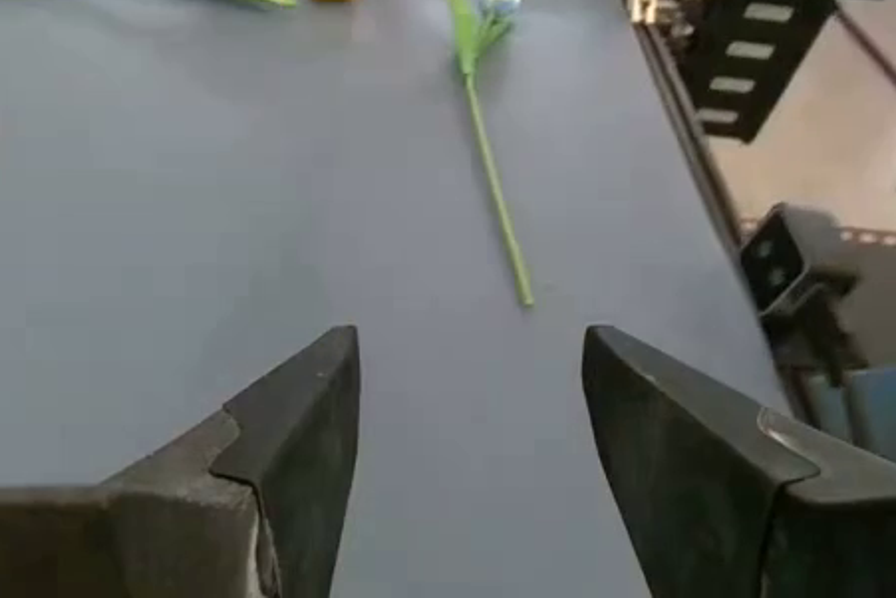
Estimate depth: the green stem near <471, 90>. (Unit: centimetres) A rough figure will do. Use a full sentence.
From the lens, the green stem near <471, 90> is about 45 cm away.

